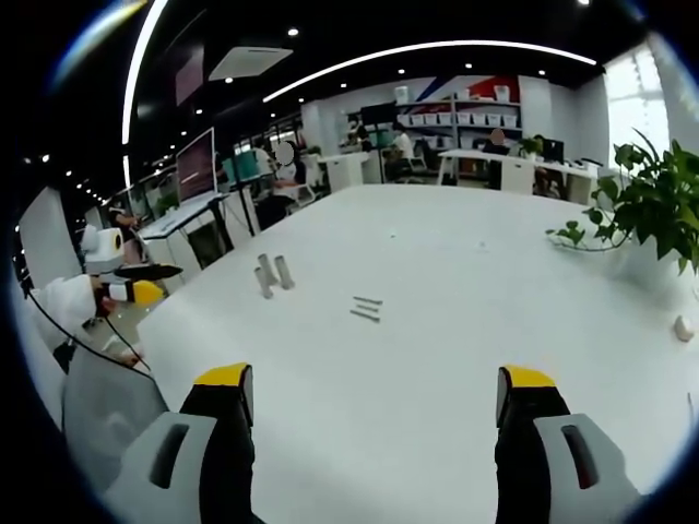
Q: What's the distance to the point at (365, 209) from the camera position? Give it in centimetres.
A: 81.1 centimetres
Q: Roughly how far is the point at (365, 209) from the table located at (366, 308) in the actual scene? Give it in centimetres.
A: 52.5 centimetres
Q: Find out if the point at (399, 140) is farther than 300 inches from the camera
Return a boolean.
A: False
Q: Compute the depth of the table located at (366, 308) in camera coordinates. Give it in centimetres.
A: 36.3 centimetres
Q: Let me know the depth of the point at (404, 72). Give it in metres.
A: 3.960 metres
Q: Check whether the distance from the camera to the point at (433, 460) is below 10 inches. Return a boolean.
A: True
